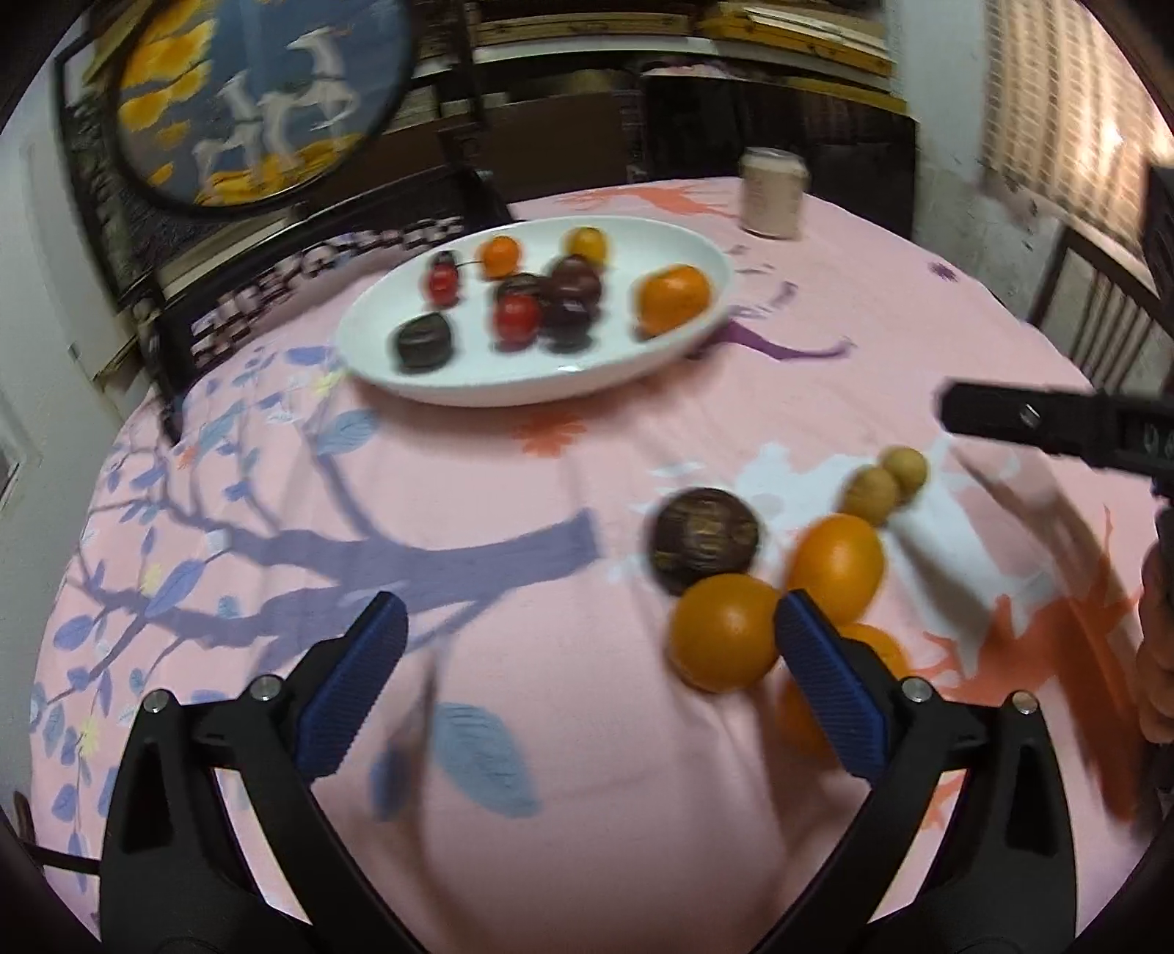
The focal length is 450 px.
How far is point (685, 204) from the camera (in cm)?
46.5
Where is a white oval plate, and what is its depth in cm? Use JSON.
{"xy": [470, 382], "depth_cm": 18.1}
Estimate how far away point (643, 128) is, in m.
0.869
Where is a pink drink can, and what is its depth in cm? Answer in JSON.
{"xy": [773, 193], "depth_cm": 34.8}
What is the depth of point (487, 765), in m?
0.113
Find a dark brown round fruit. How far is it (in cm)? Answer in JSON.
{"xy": [705, 540], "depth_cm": 14.2}
